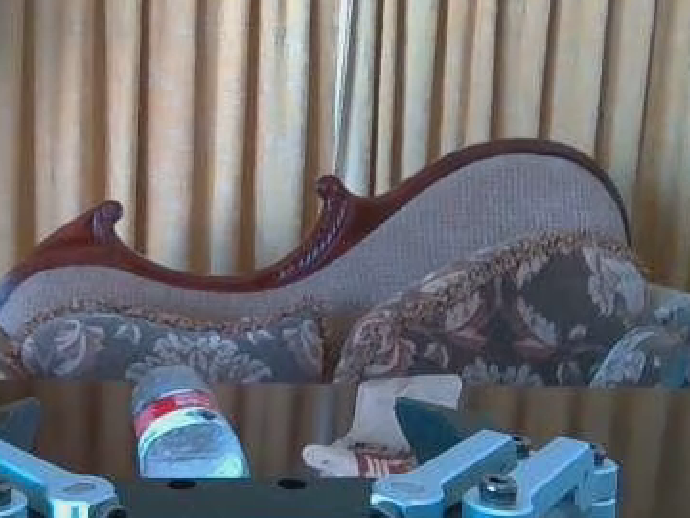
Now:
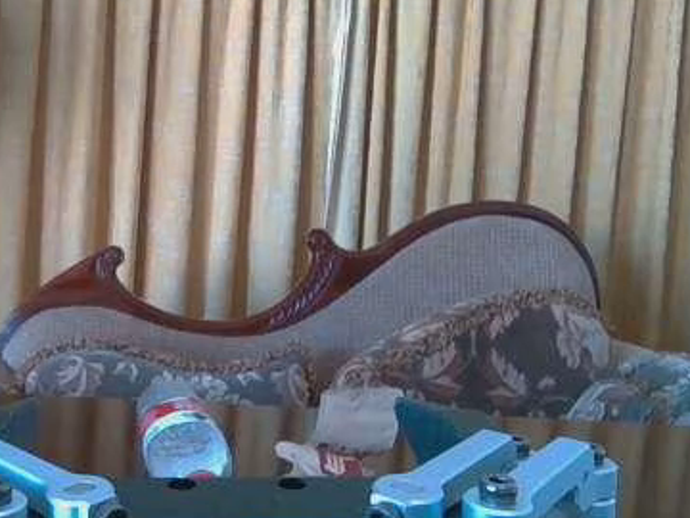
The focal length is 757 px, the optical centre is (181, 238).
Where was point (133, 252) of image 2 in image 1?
[132, 205]
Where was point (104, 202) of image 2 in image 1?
[100, 153]
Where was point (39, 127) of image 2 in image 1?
[28, 76]
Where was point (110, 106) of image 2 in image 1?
[102, 50]
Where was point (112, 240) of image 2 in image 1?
[109, 194]
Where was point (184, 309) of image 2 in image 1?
[189, 265]
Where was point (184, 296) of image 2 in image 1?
[189, 250]
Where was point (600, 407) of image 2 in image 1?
[640, 357]
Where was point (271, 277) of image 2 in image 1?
[279, 227]
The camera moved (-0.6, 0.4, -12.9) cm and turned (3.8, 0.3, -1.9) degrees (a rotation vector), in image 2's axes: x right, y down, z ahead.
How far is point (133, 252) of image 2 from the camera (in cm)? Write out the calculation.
Same point in image 1: (132, 205)
Lens distortion: small
With the camera's turn undone = (132, 205) rotated by (-3.8, -0.3, 1.9) degrees = (128, 254)
Shift in x = 128 - 133 = -5 px, too small to triangulate
Depth by eye: about 254.5 cm
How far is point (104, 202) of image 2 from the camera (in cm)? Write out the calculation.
Same point in image 1: (100, 153)
Lens distortion: small
With the camera's turn undone = (100, 153) rotated by (-3.8, -0.3, 1.9) degrees = (98, 201)
Shift in x = 98 - 104 = -6 px, too small to triangulate
Depth by eye: about 256.5 cm
